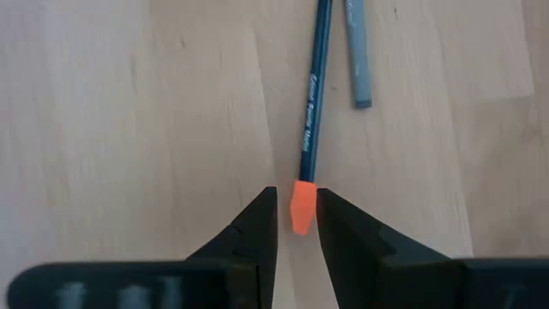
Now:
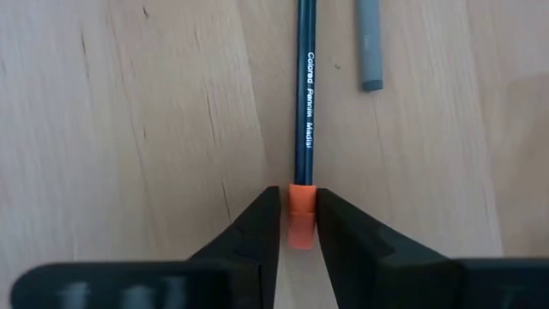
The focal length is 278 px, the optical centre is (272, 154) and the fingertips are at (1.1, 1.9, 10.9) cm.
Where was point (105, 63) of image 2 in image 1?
[150, 81]
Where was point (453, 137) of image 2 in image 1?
[429, 147]
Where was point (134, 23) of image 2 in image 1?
[173, 50]
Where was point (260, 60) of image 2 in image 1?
[271, 81]
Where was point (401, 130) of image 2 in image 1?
[386, 140]
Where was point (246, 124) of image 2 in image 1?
[259, 132]
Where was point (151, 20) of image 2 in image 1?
[187, 48]
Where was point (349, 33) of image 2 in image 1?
[344, 62]
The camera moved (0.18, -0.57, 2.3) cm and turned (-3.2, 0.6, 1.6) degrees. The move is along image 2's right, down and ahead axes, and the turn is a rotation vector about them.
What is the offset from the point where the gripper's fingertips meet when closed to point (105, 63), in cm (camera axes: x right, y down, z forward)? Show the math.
Same point in image 1: (150, 81)
Lens distortion: small
Corrected for the turn = (150, 81) rotated by (3.2, -0.6, -1.6) degrees = (142, 67)
Shift in x = 142 - 105 = 37 px
Pixels from centre = 142 - 272 = -130 px
Depth = (focal length × move right - pixels from centre × move ahead) / shift = (278 × 0.18 - (-130) × 2.3) / 37 = (50.04 - (-299)) / 37 = 349.04 / 37 = 9.4 cm
Right of the camera = (x - centre x) × depth / focal length = (105 - 272) × 9.4 / 278 = -5.6 cm
Down from the camera = (y - centre y) × depth / focal length = (63 - 154) × 9.4 / 278 = -3.1 cm
Offset = (right, down, depth) - fingertips = (-5.6, -3.1, 9.4) - (1.1, 1.9, 10.9) = (-6.7, -5.0, -1.5) cm
Between the fingers? no
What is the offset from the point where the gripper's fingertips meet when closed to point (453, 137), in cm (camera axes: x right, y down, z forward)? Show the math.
Same point in image 1: (429, 147)
Lens distortion: small
Corrected for the turn = (429, 147) rotated by (3.2, -0.6, -1.6) degrees = (425, 127)
Shift in x = 425 - 453 = -28 px
Pixels from centre = 425 - 272 = 153 px
Depth = (focal length × move right - pixels from centre × move ahead) / shift = (278 × 0.18 - 153 × 2.3) / (-28) = (50.04 - 351.9) / (-28) = -301.86 / (-28) = 10.8 cm
Right of the camera = (x - centre x) × depth / focal length = (453 - 272) × 10.8 / 278 = 7.0 cm
Down from the camera = (y - centre y) × depth / focal length = (137 - 154) × 10.8 / 278 = -0.7 cm
Offset = (right, down, depth) - fingertips = (7.0, -0.7, 10.8) - (1.1, 1.9, 10.9) = (5.9, -2.6, -0.1) cm
Between the fingers? no
